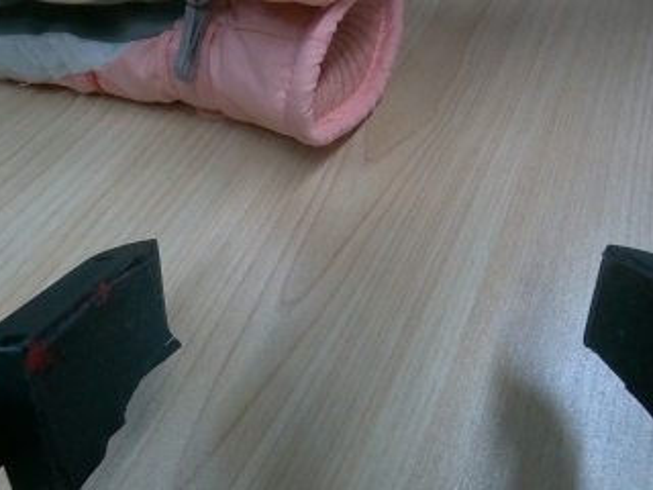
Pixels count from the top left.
Q: Can you tell how far the table at pixel (474,184) is from the camera? Answer in cm.
A: I'd estimate 14.2 cm.
Q: how far is the table at pixel (474,184) from pixel (166,427) in real life
Answer in cm.
A: Looks like 11.3 cm.
Q: Could you tell me how far apart pixel (564,266) and pixel (145,231) really are? Answer in cm.
A: They're about 12.7 cm apart.
Q: What's the distance from my viewpoint to pixel (166,427)? Answer in cm.
A: 10.8 cm or so.
Q: Which one's further back, pixel (631,421) or pixel (476,219)?
A: I think pixel (476,219).
Q: Next: pixel (300,123) or pixel (70,313), which is closer to the camera?
A: Going with pixel (70,313).
Q: Of pixel (145,231) and pixel (564,266), which lies nearer to the camera?
A: Pixel (564,266) is nearer.
